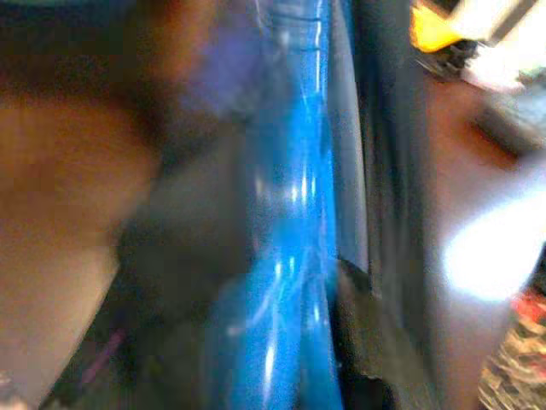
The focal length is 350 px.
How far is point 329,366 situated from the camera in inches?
2.46

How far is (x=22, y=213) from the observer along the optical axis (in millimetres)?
212

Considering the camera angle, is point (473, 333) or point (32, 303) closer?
point (32, 303)

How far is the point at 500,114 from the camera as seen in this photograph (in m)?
0.418

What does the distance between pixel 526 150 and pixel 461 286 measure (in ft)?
0.793

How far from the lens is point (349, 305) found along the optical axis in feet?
0.234

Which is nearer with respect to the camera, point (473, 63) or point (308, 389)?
point (308, 389)

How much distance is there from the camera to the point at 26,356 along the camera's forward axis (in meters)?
0.179

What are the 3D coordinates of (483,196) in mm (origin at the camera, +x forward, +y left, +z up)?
(351, -214, 5)

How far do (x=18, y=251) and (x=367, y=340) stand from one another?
215 mm

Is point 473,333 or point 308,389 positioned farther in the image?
point 473,333

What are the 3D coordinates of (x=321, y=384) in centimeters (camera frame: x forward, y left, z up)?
(6.0, -0.8, -3.2)

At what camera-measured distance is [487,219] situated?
0.336 meters

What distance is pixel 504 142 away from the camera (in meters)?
0.418

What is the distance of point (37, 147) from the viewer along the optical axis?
0.233 meters

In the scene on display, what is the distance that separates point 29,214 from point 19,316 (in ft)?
0.201

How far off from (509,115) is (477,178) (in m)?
0.116
